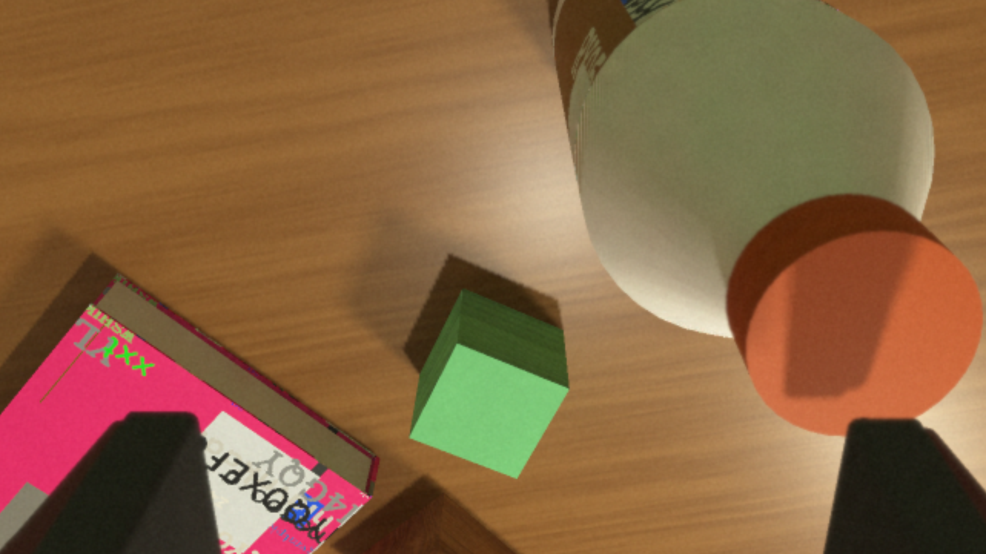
right of the claw: the bottle seen at (754, 169)? yes
Does the ray from the fingers go within 0.044 metres of the block seen at (490, 384)? no
Quick one: fingertip distance to the point at (69, 211) (m)? Just the number. 0.265
Determine the left-right offset of the book seen at (89, 385) from the fingertips. In m, please. Just the number. Count left as positive. 0.148
What's the camera depth reading for the book seen at (89, 385) (m)? Just the number. 0.321
How far would the fingers have to move in a straight line to touch the point at (426, 433) (m)? Just the number. 0.208
Is the bottle seen at (754, 169) higher or lower than the gripper's aim point in the wrist camera, and by what distance (m)? Just the number. Count down as positive. -0.023
